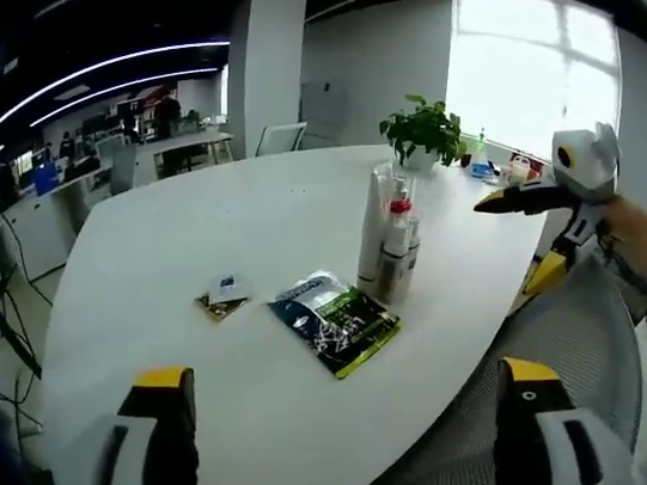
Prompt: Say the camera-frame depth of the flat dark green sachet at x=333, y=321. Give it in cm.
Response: 30.9 cm.

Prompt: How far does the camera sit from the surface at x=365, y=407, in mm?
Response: 209 mm.

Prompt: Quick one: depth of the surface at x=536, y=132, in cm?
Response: 147.1 cm.

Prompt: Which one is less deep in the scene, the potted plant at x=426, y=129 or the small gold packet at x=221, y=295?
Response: The small gold packet.

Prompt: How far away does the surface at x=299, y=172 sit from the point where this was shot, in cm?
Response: 91.5 cm.

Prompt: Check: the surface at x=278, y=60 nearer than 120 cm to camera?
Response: Nope.

